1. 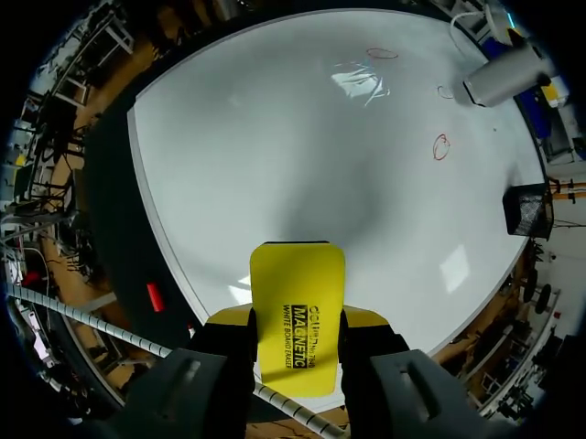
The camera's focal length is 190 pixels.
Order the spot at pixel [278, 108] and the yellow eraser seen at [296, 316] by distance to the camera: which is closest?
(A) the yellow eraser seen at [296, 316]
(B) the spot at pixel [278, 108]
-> (A) the yellow eraser seen at [296, 316]
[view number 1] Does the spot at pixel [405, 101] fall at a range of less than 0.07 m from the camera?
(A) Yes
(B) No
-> (B) No
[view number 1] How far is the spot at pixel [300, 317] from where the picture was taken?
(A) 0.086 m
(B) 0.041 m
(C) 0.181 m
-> (A) 0.086 m
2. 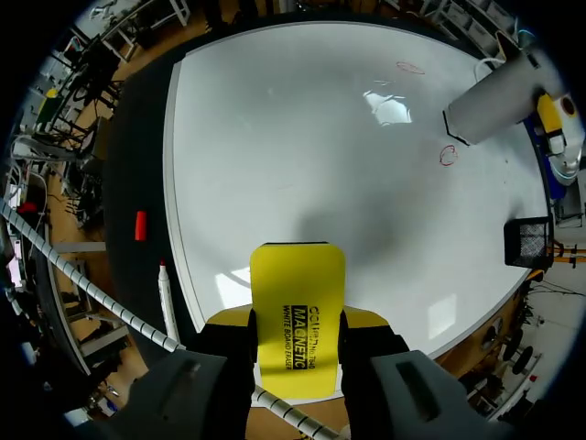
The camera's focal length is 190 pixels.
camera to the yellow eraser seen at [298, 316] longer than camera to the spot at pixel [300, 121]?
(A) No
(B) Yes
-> (A) No
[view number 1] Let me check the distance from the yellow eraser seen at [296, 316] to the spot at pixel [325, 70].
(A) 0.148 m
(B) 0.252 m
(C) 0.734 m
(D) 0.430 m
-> (B) 0.252 m
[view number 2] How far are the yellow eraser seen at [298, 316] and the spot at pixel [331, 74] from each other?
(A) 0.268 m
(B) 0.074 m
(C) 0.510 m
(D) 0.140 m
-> (A) 0.268 m
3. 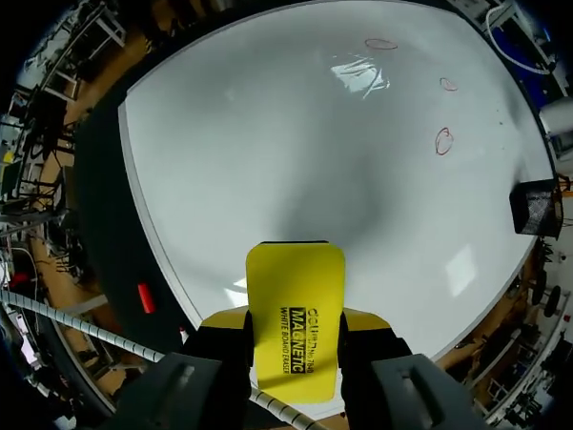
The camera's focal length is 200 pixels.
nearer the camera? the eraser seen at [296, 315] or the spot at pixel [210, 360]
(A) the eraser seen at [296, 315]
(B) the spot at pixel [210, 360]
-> (B) the spot at pixel [210, 360]
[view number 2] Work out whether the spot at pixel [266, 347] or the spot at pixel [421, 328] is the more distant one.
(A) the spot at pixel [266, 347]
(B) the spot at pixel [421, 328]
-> (B) the spot at pixel [421, 328]
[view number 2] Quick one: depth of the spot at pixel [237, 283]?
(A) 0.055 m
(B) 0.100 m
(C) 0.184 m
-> (C) 0.184 m
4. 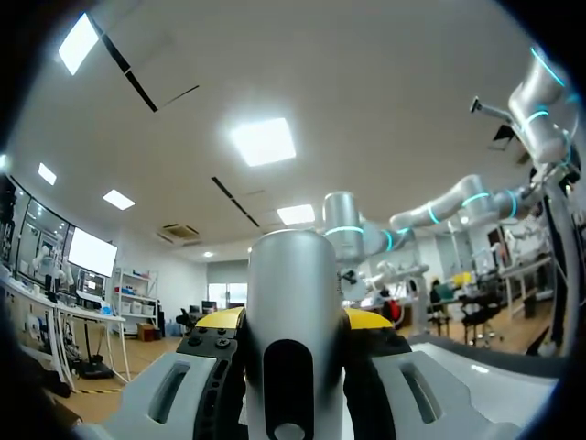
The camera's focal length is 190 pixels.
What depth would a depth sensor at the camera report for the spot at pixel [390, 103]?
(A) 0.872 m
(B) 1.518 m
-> (B) 1.518 m
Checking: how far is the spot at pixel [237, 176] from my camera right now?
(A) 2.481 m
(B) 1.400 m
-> (A) 2.481 m
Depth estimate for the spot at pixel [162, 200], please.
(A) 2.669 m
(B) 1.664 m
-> (A) 2.669 m
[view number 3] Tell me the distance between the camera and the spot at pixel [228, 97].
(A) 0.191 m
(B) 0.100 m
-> (A) 0.191 m
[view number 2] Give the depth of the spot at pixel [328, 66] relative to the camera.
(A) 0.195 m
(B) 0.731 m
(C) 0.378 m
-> (A) 0.195 m
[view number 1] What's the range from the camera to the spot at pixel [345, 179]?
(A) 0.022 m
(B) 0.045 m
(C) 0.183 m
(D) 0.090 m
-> (C) 0.183 m
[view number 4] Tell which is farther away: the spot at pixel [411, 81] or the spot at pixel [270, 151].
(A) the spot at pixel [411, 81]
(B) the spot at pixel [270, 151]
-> (B) the spot at pixel [270, 151]
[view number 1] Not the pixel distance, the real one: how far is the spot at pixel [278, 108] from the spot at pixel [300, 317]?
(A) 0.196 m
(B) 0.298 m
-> (A) 0.196 m
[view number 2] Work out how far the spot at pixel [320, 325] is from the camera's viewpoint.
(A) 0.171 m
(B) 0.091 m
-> (B) 0.091 m
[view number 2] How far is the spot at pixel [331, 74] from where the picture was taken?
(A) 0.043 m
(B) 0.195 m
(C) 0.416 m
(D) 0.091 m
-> (B) 0.195 m
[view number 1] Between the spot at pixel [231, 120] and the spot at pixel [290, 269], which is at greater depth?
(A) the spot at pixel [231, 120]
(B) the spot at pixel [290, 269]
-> (A) the spot at pixel [231, 120]
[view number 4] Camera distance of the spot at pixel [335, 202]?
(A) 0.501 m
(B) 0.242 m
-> (A) 0.501 m
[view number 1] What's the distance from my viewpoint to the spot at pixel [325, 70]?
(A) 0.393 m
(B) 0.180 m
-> (B) 0.180 m
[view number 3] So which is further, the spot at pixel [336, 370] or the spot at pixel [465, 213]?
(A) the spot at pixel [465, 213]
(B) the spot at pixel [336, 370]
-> (A) the spot at pixel [465, 213]
